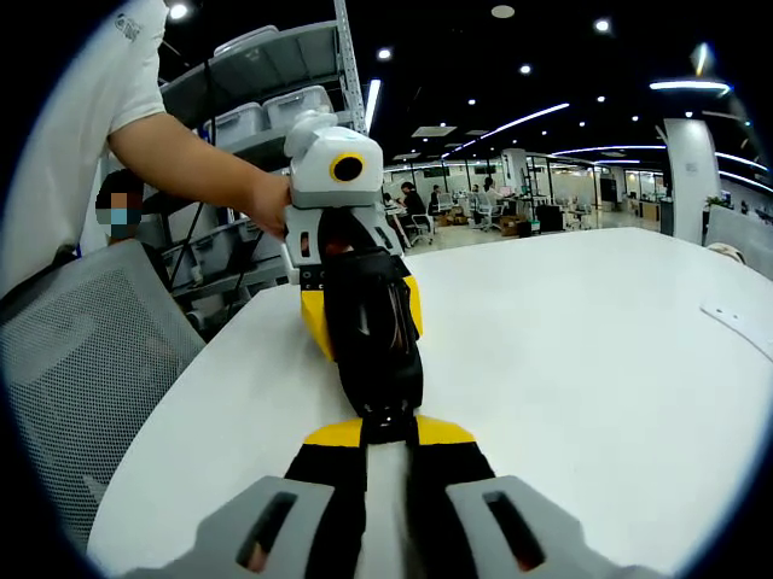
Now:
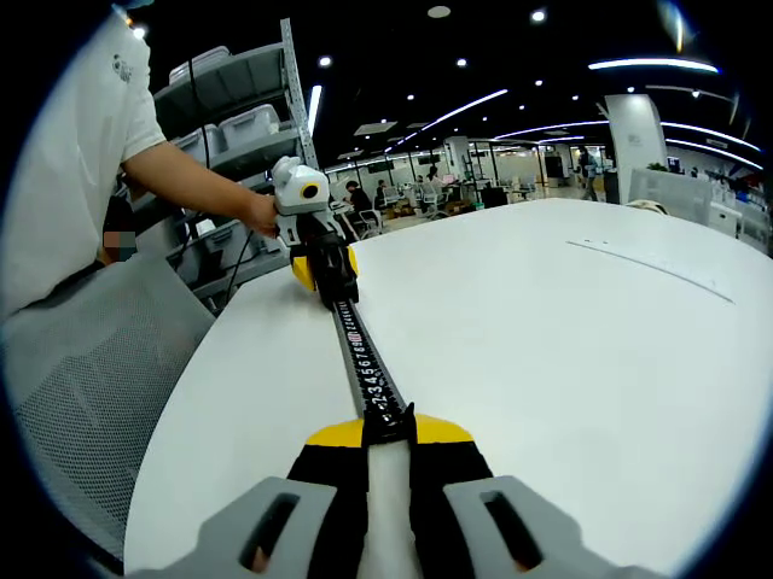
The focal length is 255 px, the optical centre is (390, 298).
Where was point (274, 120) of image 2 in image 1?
[325, 102]
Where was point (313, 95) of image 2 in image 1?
[371, 90]
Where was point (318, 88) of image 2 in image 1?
[376, 83]
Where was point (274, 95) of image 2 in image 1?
[328, 81]
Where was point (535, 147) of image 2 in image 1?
[591, 168]
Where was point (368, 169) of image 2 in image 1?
[424, 173]
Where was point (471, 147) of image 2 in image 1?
[529, 161]
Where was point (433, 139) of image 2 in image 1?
[490, 149]
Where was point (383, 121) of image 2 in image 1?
[442, 124]
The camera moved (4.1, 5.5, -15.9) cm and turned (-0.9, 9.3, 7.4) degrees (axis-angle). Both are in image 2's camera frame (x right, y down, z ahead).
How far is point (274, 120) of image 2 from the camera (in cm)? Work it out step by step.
In image 1: (325, 102)
Lens distortion: too large to triangulate
Depth by eye: about 97.1 cm
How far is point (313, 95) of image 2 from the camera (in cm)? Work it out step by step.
In image 1: (371, 90)
Lens distortion: too large to triangulate
Depth by eye: about 254.1 cm
